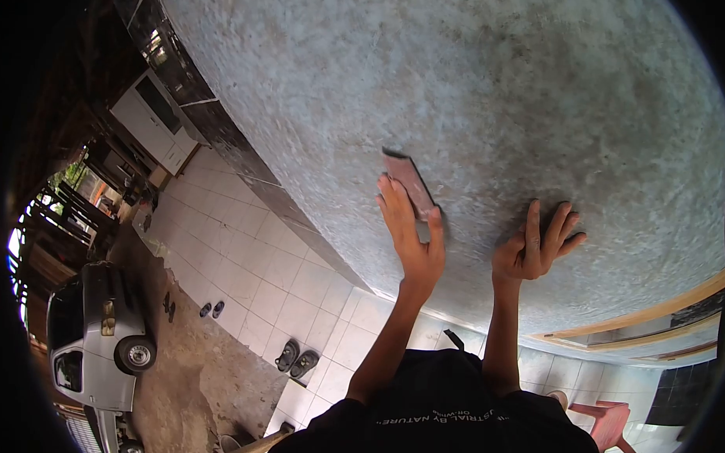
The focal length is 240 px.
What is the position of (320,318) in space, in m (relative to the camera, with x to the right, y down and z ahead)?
(-0.319, 0.675, 1.660)

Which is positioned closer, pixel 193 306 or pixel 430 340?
pixel 430 340

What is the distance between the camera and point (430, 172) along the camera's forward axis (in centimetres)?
25.3

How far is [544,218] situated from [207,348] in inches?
107.57

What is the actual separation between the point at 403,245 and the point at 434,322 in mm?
1387

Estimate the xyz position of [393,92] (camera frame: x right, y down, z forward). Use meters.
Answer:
(0.025, -0.113, 0.179)

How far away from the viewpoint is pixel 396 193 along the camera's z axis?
0.909 feet

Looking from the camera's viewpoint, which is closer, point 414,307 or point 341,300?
point 414,307

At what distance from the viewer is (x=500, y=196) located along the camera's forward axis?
0.750 ft

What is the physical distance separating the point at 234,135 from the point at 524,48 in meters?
0.438

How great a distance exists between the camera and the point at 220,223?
2.378m

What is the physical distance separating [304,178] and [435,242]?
25.0 centimetres

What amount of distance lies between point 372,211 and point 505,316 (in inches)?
11.11

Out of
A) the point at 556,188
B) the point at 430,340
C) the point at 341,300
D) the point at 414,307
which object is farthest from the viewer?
the point at 341,300

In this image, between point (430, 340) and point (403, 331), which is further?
point (430, 340)

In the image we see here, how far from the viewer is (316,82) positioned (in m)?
0.201

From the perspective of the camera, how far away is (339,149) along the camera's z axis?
0.289m

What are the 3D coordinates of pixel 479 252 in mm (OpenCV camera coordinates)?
(195, 44, 368)

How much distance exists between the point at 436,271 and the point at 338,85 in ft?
0.855

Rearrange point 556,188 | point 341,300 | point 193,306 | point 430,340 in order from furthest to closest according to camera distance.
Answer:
point 193,306
point 341,300
point 430,340
point 556,188

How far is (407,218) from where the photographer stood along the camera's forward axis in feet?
0.935

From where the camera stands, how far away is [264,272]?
1957 millimetres

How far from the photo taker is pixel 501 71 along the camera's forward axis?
11.6 centimetres
